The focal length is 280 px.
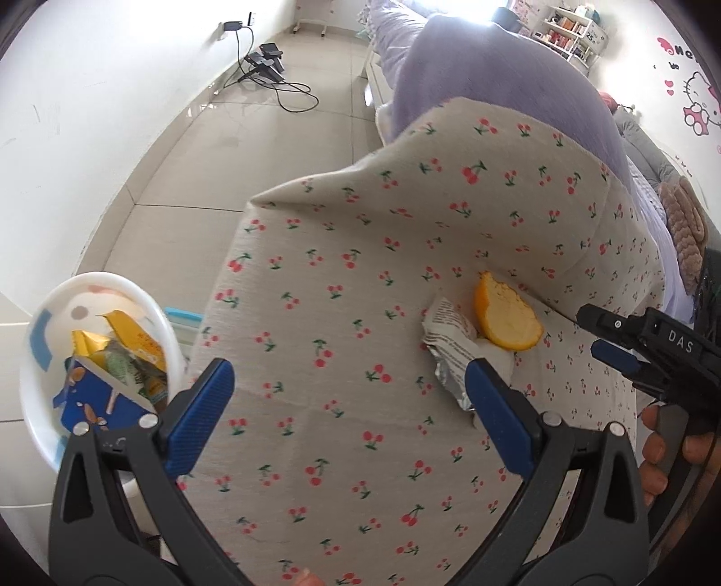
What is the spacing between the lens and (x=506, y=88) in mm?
145

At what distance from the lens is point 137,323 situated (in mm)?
224

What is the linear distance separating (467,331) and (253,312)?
156 millimetres

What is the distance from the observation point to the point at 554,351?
23.0 cm

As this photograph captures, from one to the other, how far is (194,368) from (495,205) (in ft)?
0.763

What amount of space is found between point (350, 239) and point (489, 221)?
11.3 cm

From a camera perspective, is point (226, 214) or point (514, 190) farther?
point (226, 214)

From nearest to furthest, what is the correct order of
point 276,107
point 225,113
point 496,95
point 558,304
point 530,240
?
point 496,95 → point 530,240 → point 558,304 → point 225,113 → point 276,107

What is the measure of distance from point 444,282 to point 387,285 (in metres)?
0.055

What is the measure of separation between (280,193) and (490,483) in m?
0.297

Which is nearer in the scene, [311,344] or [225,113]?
[311,344]

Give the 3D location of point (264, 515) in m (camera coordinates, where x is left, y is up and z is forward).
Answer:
(0.051, -0.140, 0.118)

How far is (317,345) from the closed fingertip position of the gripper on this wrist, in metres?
0.054

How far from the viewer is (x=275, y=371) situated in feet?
0.542

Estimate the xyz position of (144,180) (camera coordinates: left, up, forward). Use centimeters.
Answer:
(55.8, 28.1, 56.6)

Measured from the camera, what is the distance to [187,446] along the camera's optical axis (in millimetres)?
61

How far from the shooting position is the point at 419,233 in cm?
23.5

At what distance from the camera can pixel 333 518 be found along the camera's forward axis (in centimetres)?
12.7

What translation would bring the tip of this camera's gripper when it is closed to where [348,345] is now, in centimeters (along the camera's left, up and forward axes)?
(0.0, -0.7, 5.5)

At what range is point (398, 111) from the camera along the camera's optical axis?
0.208m

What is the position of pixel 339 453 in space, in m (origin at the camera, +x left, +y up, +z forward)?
(0.006, -0.106, 0.150)

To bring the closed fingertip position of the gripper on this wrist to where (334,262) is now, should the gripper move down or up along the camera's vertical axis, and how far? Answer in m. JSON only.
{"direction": "up", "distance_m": 0.051}

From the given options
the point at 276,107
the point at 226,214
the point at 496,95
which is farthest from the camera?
the point at 276,107

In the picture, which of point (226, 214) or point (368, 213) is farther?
point (226, 214)

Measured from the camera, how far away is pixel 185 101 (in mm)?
659

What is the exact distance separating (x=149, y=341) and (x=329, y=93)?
4.021ft

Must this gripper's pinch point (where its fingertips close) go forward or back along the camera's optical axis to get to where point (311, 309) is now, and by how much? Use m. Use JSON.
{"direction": "forward", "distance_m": 0.060}
